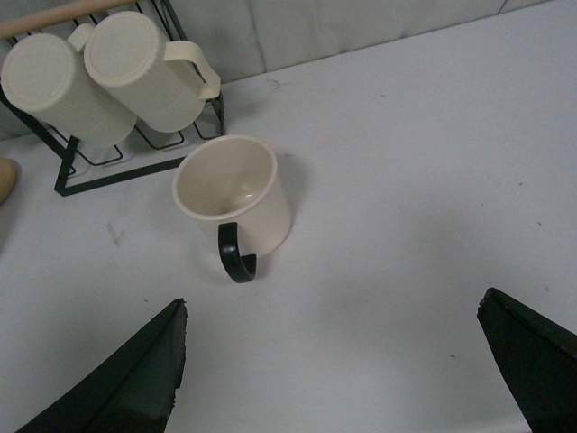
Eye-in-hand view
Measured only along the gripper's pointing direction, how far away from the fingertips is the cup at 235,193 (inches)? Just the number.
11.2

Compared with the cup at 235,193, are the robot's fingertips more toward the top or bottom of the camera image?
bottom

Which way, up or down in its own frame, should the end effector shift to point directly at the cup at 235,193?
down

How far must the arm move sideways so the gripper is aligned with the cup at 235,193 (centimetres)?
6.8 left

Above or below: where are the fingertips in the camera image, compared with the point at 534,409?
above

